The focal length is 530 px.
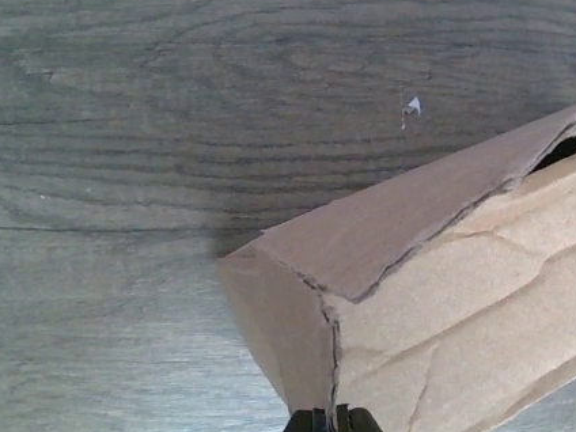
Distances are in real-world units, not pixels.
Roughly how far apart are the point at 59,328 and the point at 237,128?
0.499ft

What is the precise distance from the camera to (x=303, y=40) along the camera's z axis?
13.32 inches

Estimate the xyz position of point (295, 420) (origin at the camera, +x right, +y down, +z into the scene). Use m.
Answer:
(0.001, 0.034, 0.086)

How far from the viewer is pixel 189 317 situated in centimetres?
31.0

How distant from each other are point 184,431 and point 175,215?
4.88 inches

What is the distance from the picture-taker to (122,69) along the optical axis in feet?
1.057

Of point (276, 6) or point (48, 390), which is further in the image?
point (276, 6)

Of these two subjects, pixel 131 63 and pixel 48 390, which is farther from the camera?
pixel 131 63

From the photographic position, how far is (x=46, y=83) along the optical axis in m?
0.316

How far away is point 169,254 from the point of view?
313 millimetres

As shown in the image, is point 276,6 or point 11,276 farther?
point 276,6

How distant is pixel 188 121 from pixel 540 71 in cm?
23.7

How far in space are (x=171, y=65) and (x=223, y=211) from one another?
0.092m

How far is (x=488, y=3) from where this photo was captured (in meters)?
0.357

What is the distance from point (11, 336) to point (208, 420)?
11.7 cm

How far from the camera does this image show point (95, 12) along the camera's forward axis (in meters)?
0.325

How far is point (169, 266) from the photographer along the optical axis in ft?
1.023

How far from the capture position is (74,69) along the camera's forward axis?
0.319m

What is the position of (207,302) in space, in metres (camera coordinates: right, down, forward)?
(-0.047, 0.051, 0.312)

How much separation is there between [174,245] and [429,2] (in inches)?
8.97

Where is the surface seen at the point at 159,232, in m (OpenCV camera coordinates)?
(-0.074, 0.010, 0.314)
